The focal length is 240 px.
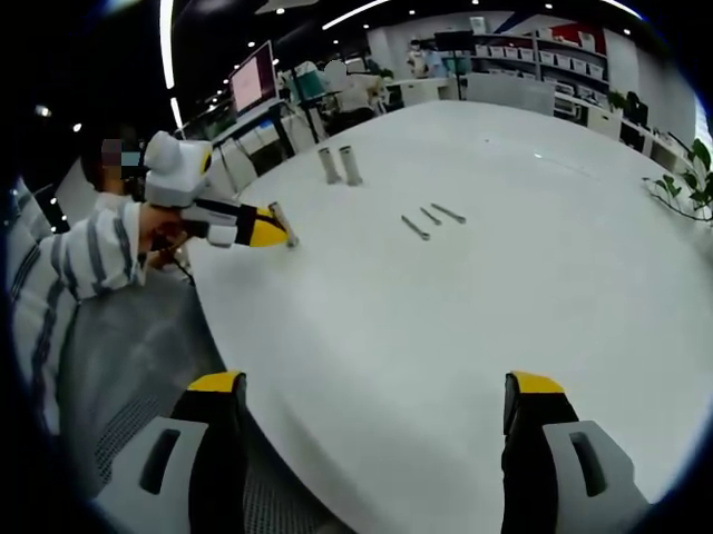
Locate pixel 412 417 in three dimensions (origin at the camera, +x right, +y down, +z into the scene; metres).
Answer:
(0.030, 0.096, 0.133)

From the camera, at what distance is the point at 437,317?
0.590ft

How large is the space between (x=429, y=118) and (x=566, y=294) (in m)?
0.684

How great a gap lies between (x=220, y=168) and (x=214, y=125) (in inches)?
153.81

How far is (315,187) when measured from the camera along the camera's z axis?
404 millimetres

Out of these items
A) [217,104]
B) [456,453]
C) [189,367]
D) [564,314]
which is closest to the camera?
[456,453]

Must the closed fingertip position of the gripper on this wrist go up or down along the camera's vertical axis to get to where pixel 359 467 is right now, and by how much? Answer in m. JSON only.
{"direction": "down", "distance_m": 0.067}

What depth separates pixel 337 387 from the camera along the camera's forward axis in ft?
0.524

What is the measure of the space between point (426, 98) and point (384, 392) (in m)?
3.680

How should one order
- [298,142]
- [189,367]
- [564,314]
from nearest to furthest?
[564,314] → [189,367] → [298,142]

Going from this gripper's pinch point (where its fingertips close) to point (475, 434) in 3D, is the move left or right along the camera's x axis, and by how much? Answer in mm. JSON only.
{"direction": "right", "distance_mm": 65}

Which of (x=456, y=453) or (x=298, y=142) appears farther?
(x=298, y=142)

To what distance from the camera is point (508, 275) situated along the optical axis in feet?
0.613

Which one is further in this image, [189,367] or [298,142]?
[298,142]

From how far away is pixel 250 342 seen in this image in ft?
0.675

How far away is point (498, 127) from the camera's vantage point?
1.561 ft

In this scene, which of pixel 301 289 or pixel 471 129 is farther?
pixel 471 129

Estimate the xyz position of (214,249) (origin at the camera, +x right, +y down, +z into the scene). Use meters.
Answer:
(-0.274, -0.040, 0.359)

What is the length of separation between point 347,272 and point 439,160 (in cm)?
27.9

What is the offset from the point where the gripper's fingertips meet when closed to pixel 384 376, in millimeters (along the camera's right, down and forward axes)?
(8, 14, 33)

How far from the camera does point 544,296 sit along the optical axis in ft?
0.531

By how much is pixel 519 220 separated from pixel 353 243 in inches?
7.77

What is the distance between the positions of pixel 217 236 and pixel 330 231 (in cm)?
13.9

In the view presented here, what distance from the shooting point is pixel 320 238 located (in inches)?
11.36

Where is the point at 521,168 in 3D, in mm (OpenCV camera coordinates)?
(259, -174, 307)

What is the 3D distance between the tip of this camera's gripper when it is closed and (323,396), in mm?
57

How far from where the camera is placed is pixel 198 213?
19.6 cm
